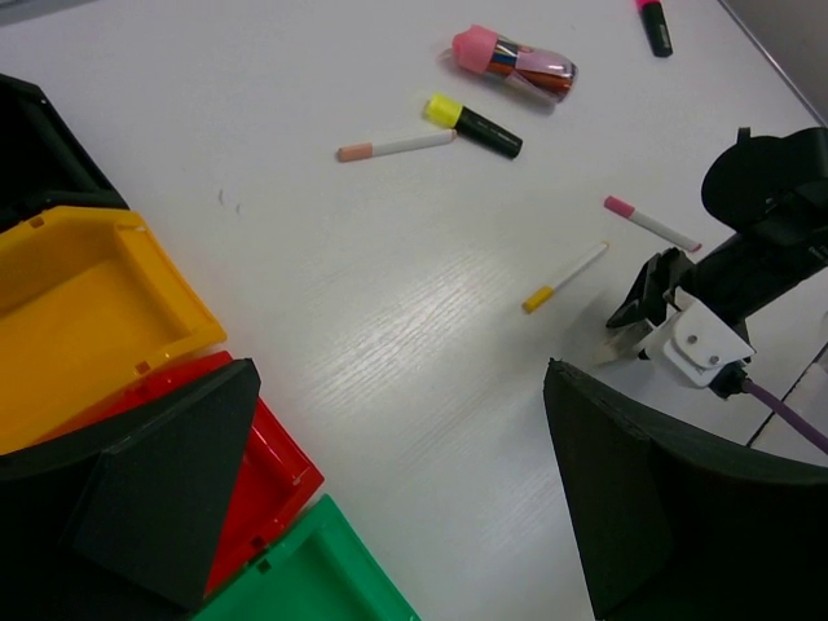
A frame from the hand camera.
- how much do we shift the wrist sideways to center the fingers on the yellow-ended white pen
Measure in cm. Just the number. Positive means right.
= +15.4
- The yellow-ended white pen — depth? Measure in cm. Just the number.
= 50.1
